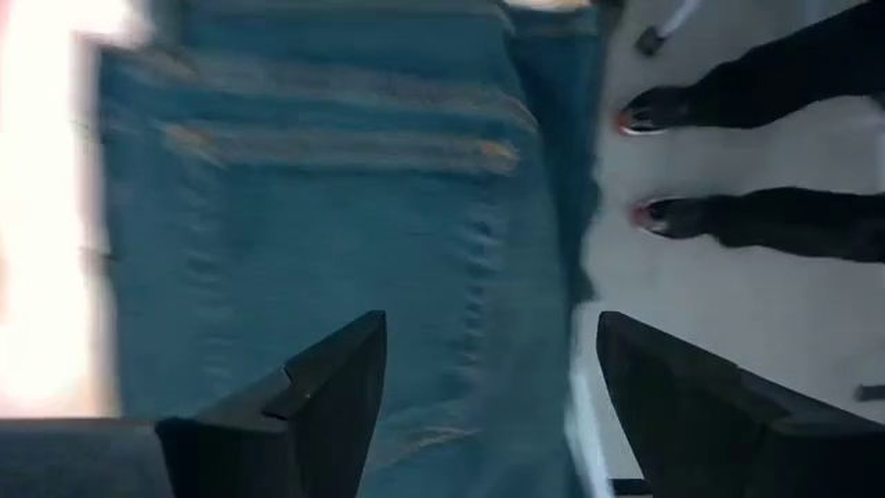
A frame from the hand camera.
How far in front of the end effector tip, along its axis, is the denim? Report lengths in m. Number only.
0.165
Gripper needs to go left or right to reach the denim?
left
